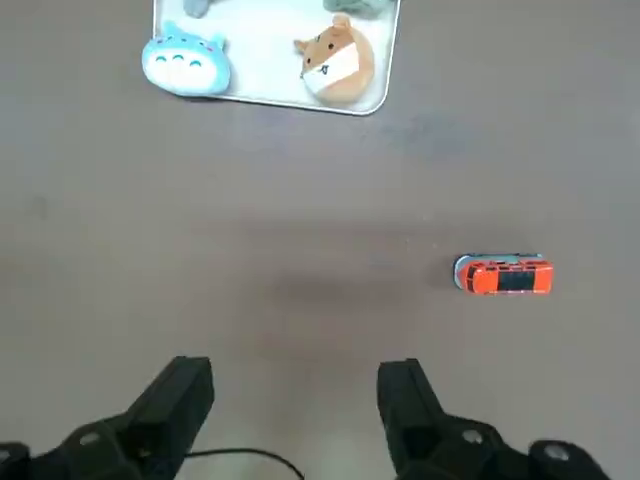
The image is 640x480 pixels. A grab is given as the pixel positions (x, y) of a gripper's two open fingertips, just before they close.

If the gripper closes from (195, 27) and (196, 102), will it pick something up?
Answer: Yes

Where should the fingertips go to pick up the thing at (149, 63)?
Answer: [[167, 97], [206, 33]]

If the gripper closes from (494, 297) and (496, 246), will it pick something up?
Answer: Yes

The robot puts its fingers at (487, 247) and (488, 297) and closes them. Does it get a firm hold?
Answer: Yes

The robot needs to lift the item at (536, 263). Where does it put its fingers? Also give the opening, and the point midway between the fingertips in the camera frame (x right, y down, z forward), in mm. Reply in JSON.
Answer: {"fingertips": [[497, 244], [502, 299]], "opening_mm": 83, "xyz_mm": [253, 40, 549]}

